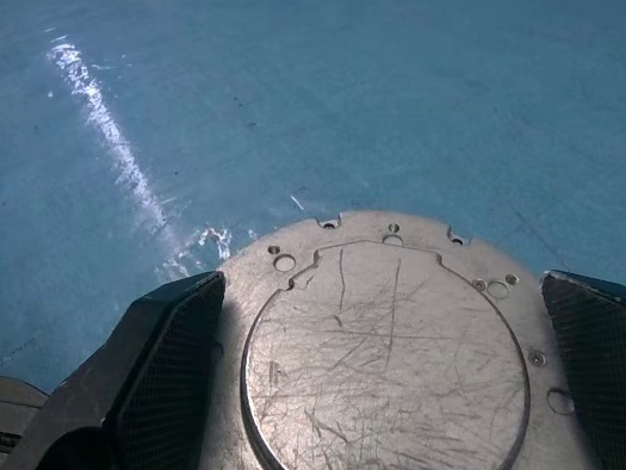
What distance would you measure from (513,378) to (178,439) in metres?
0.058

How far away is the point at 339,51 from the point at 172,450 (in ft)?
0.772

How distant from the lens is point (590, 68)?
0.719 feet

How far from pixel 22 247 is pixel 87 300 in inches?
1.92

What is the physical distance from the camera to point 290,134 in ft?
0.730

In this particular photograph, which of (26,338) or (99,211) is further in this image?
(99,211)

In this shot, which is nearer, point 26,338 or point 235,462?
point 235,462

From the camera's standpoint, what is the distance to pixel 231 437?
83 mm

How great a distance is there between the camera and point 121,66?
0.291 metres

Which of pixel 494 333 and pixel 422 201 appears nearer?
pixel 494 333

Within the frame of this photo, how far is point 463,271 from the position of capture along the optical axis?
0.103 metres

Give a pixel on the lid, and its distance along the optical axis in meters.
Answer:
(382, 365), 0.086 meters

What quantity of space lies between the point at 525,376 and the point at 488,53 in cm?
20.3

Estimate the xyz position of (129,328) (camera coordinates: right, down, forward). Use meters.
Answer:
(-0.028, 0.014, 0.073)

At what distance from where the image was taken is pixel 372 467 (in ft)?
0.246

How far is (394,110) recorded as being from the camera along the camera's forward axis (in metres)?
0.222

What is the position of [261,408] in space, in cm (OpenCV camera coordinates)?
(-0.9, 3.1, 8.3)

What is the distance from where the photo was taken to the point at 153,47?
0.991 ft
